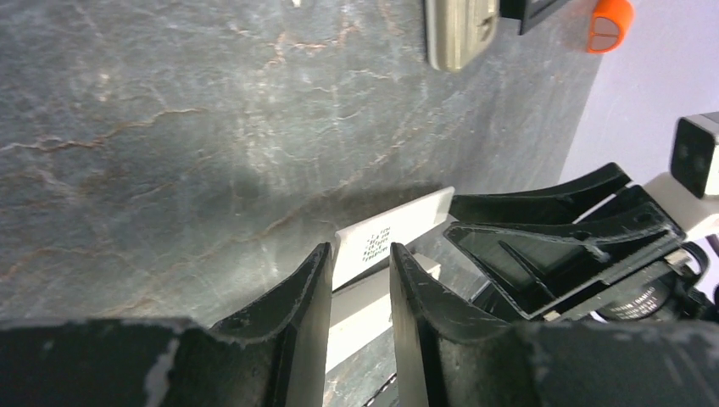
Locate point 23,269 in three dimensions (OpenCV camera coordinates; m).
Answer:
(-0.086, 0.016, 0.091)

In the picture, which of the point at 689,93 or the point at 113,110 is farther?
the point at 689,93

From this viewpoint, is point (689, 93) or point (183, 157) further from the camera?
point (689, 93)

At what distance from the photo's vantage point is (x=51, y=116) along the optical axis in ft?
0.28

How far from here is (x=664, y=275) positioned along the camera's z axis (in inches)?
8.88

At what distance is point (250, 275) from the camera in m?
0.15

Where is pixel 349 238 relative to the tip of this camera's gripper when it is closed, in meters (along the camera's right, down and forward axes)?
(-0.005, -0.004, 0.009)

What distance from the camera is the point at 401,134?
0.20 metres

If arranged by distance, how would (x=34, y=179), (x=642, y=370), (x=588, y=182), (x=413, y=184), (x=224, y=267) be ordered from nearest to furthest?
(x=642, y=370) < (x=34, y=179) < (x=224, y=267) < (x=413, y=184) < (x=588, y=182)

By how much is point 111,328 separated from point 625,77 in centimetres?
76.1

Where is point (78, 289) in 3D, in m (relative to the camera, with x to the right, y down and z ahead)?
(-0.081, 0.024, 0.102)

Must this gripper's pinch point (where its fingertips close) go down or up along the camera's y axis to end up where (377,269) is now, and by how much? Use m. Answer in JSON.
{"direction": "down", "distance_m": 0.023}

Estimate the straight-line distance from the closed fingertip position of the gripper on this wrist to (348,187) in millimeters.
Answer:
43

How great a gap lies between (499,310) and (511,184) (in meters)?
0.18

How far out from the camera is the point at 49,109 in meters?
0.08

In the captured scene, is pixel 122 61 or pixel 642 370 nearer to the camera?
pixel 642 370

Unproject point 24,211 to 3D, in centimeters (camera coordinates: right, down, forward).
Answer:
(-8.2, 0.2, 8.7)

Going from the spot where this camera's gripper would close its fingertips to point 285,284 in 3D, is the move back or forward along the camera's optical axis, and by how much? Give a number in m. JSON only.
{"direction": "back", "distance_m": 0.050}

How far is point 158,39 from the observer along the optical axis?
9.6 centimetres

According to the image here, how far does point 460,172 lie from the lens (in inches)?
11.38

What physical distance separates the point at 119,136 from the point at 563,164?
69.3 cm

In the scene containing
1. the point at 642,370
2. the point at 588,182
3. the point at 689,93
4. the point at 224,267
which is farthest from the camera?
the point at 689,93

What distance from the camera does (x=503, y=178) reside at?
0.39m

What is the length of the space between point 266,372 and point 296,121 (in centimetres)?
10.7

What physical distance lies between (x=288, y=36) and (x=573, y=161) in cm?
69.1

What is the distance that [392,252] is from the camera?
130 mm

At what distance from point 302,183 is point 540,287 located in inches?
6.98
